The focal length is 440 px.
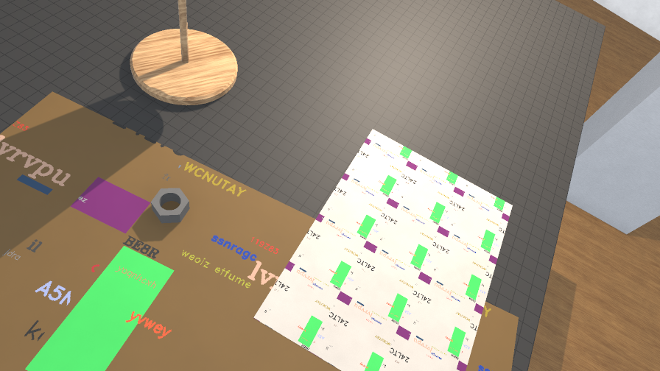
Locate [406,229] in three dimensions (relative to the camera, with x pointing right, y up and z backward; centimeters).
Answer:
(9.1, -5.2, -51.8)

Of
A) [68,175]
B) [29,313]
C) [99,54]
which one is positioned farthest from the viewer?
[99,54]

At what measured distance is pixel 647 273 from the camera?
5.587 feet

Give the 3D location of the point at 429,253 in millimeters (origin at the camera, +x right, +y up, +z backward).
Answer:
(115, -79, -507)

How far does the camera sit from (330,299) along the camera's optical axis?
0.45 meters

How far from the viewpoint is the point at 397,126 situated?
0.61 metres

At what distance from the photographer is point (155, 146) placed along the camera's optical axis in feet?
1.64

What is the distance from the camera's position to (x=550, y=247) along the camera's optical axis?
553 mm

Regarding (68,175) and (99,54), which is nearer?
(68,175)

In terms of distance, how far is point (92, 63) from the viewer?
546 millimetres

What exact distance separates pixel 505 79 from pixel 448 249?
1.182 feet

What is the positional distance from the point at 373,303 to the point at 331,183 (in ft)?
0.50

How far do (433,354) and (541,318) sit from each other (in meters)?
1.24

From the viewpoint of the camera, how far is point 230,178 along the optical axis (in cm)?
50.1

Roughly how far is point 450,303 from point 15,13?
2.111 ft

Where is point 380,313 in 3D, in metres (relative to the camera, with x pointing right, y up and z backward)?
(0.052, -0.132, -0.454)

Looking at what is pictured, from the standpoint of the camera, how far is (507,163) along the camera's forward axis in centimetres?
61.7

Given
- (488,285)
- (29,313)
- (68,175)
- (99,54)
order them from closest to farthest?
(29,313) → (68,175) → (488,285) → (99,54)

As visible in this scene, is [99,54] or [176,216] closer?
[176,216]

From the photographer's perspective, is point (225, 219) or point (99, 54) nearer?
point (225, 219)

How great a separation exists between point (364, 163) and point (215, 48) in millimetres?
254

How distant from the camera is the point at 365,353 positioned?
0.43 m

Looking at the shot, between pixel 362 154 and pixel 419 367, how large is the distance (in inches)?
10.28
